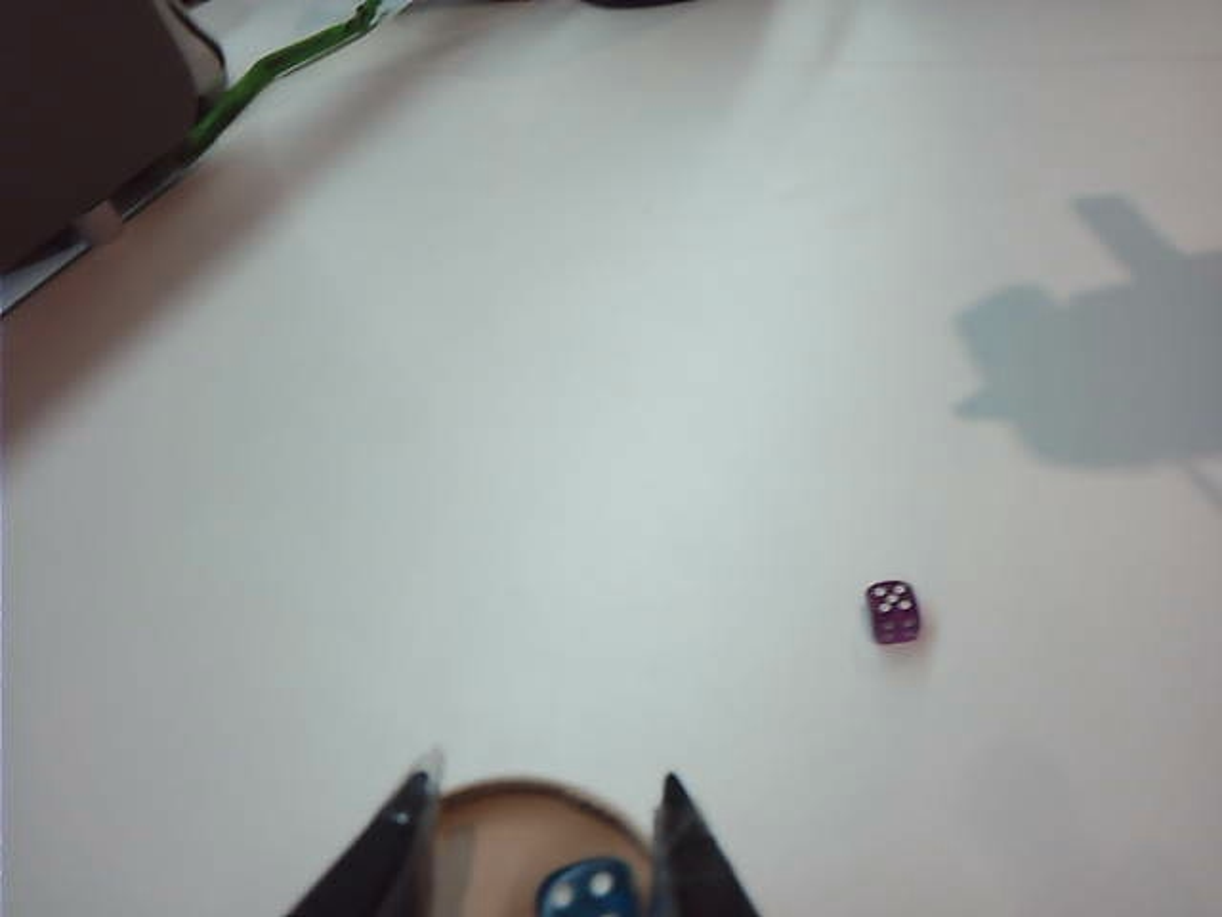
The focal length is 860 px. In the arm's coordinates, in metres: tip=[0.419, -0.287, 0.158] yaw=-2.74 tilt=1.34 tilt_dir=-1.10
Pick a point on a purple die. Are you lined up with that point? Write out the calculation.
Purple die: at (892, 602)
Where the gripper would land if lowered straight down: (589, 867)
Gap right in the picture: about 0.048 m
Gap up in the picture: about 0.096 m
Picture right, in the arm's axes = (cos(yaw), sin(yaw)) = (cos(-2.74), sin(-2.74)) = (-0.920, -0.391)
Picture up, in the arm's axes = (-sin(yaw), cos(yaw)) = (0.391, -0.920)
Move = gap right * picture right + gap up * picture up = 0.048 * (-0.920, -0.391) + 0.096 * (0.391, -0.920) = (-0.007, -0.107) m
Target = tip + move = (0.419, -0.287) + (-0.007, -0.107) = (0.412, -0.394) m
Distance to move = sqrt((-0.007)^2 + (-0.107)^2) = 0.107 m
Lined up (within 0.02 m)? 0.107 >= 0.02, so no
